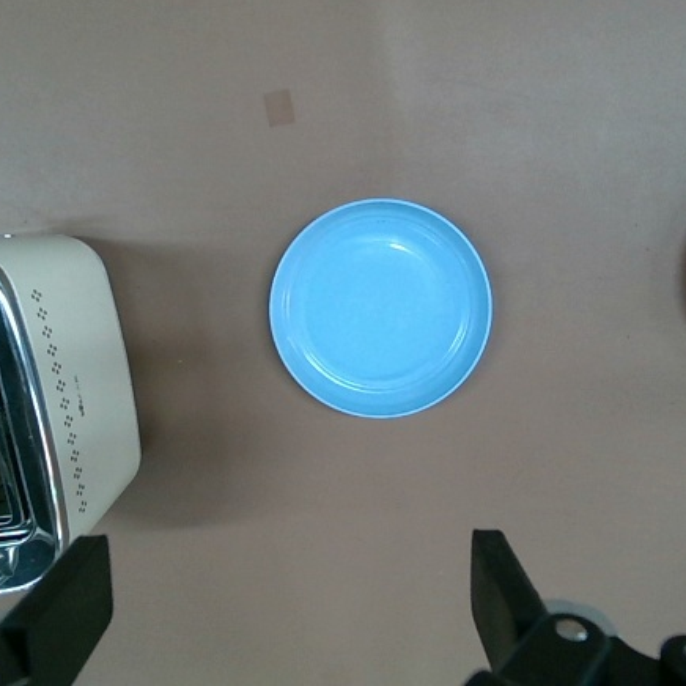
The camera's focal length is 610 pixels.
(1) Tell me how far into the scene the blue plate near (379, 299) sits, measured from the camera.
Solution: It's 55.8 centimeters away.
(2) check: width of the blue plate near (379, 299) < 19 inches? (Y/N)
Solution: Y
